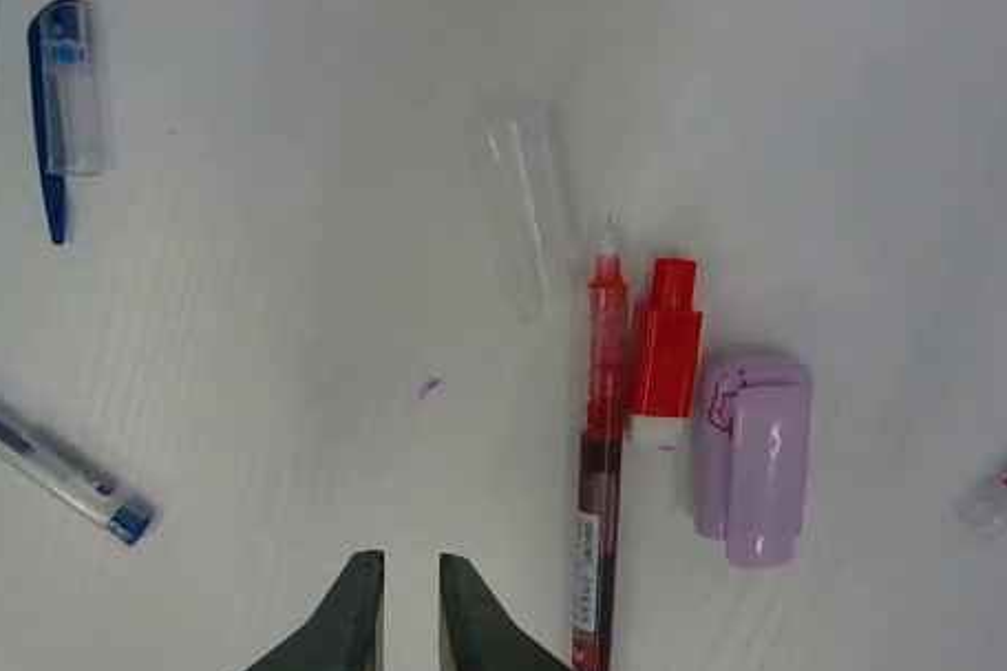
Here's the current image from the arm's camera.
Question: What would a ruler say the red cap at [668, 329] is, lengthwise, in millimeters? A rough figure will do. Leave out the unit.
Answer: 33

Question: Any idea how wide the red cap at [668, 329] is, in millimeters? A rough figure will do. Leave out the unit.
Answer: 13

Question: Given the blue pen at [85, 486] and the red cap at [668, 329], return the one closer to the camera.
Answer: red cap

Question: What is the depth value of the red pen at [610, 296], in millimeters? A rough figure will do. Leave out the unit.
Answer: 189

